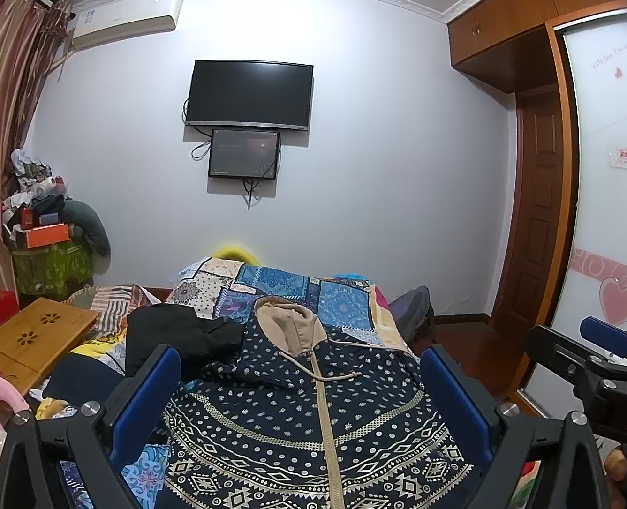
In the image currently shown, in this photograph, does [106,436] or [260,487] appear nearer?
[106,436]

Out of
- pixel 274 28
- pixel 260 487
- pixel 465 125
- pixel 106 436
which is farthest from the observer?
pixel 465 125

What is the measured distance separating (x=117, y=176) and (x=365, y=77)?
5.650 feet

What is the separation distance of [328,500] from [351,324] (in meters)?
0.722

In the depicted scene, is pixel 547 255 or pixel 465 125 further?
pixel 465 125

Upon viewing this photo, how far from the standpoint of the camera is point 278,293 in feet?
3.229

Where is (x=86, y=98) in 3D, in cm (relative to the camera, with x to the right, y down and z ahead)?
(-152.3, -109.8, 128.8)

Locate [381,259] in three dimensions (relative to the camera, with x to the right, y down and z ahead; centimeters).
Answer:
(46.3, 3.1, 192.7)

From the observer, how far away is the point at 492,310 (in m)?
2.154

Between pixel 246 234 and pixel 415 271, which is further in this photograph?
pixel 415 271

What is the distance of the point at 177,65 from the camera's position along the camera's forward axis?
1.389 m

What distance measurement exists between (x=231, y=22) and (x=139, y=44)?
2.116ft

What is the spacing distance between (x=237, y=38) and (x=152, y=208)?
48.51 inches

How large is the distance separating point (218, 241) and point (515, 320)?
2.284m

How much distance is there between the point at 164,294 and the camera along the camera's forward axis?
1101mm

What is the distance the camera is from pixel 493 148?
1.908 m

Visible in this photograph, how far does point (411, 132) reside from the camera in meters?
1.762

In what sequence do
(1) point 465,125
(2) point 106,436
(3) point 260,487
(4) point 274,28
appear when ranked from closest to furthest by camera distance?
1. (2) point 106,436
2. (3) point 260,487
3. (4) point 274,28
4. (1) point 465,125

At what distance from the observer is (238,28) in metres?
1.400

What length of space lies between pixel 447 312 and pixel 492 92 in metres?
1.933

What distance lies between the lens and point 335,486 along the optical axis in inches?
9.85

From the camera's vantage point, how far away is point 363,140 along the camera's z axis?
5.641 feet

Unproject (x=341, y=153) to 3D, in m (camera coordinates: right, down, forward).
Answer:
(0.178, -0.632, 1.714)
